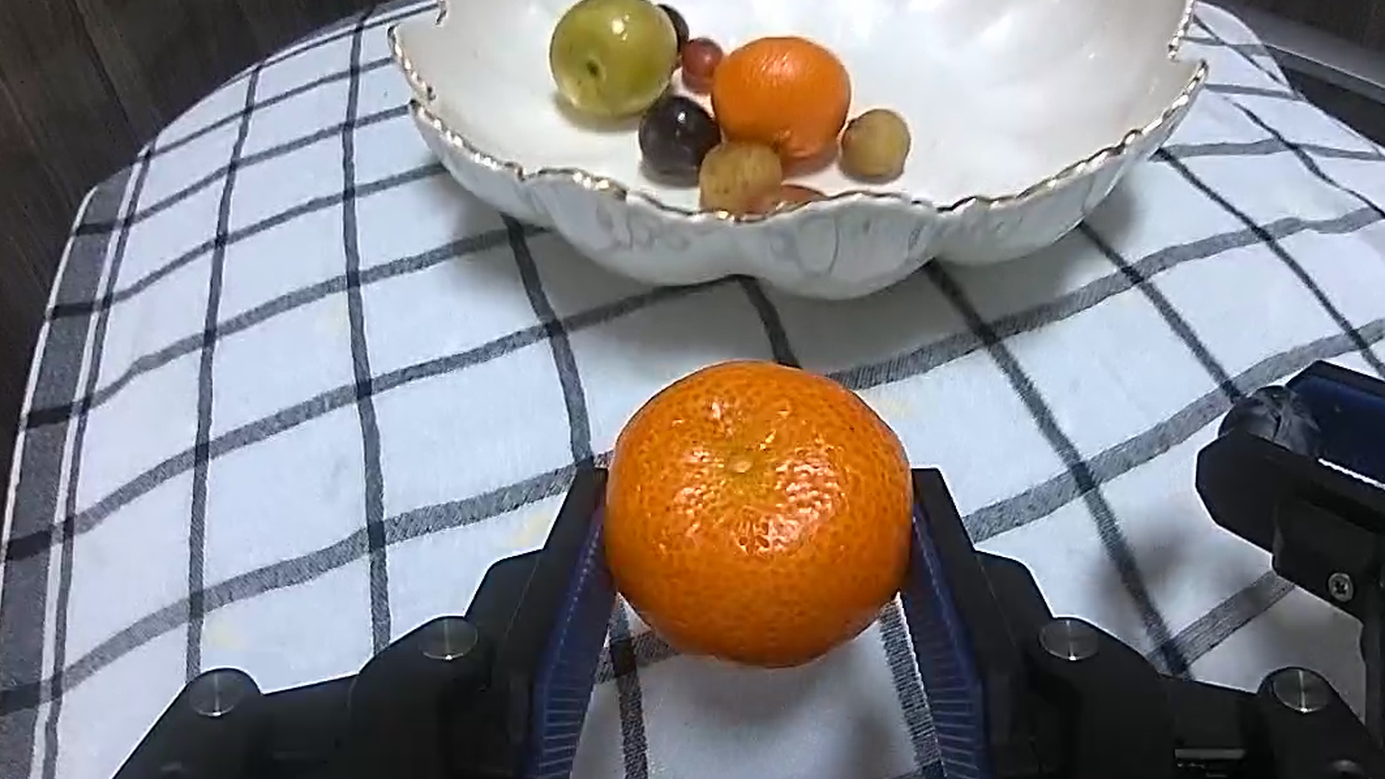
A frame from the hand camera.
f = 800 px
Planning a pinch grasp on the orange at 754,483: how wide is it? Report lengths in m. About 0.041m
what's the real distance the green fruit at 609,47 to the orange at 754,483
Report lengths in m. About 0.217m
the orange at 754,483 or the green fruit at 609,47 nearer to camera The orange
How far into the scene is the white scalloped bowl, counting from the camera? Report lengths in m. About 0.317m
